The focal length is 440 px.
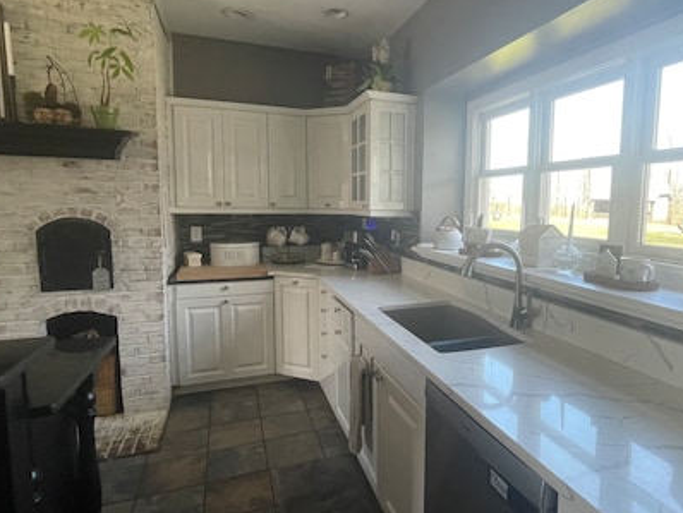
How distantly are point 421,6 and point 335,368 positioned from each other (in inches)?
92.8

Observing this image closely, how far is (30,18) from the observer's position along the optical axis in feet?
9.25

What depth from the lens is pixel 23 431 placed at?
1.31 m

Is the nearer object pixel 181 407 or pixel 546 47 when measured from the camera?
pixel 546 47

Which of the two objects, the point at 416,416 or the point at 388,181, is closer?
the point at 416,416

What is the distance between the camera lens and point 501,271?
6.17ft

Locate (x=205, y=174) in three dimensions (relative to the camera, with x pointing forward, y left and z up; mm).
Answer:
(3591, 994, 636)

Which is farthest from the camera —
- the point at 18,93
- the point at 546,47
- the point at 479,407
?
the point at 18,93

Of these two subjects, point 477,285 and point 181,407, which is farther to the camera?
point 181,407

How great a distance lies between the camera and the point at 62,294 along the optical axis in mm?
2997

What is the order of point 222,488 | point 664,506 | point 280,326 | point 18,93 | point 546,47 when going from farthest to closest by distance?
point 280,326 > point 18,93 > point 222,488 > point 546,47 > point 664,506

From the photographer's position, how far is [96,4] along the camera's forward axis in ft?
9.40

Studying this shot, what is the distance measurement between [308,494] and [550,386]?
147 centimetres

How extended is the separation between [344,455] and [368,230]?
175 cm

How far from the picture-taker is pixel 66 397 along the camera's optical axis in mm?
1397

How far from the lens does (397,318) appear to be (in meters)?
2.18

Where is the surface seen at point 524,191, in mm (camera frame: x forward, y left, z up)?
(2250, -1015, 358)

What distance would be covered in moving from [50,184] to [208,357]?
4.78ft

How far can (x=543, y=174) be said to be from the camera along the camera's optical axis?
2138 mm

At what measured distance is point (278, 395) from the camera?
3336 mm

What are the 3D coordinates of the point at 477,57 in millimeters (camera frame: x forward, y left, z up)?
(2080, -694, 995)

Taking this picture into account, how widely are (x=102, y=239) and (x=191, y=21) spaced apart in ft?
5.56

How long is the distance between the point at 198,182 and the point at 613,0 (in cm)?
300
